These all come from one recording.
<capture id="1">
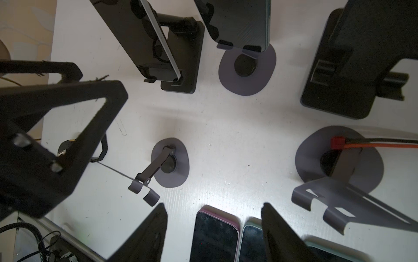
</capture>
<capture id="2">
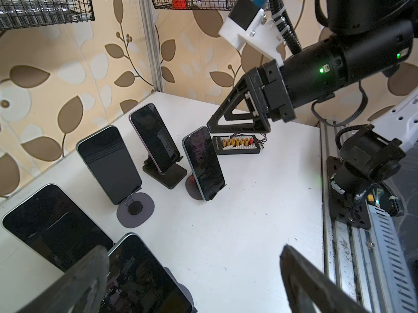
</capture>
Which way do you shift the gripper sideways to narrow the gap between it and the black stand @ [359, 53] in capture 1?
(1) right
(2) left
(1)
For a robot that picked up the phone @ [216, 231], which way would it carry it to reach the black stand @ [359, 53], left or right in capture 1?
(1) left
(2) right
(2)
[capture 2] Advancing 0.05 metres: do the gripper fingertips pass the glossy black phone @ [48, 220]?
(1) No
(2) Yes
(1)
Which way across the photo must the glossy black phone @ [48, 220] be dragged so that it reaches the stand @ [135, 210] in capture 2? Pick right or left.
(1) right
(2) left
(1)
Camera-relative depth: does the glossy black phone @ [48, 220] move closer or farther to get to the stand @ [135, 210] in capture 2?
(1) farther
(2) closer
(1)
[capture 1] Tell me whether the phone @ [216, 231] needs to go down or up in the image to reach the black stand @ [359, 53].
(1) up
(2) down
(1)
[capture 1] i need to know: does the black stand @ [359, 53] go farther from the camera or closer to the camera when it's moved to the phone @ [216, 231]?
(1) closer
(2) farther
(2)
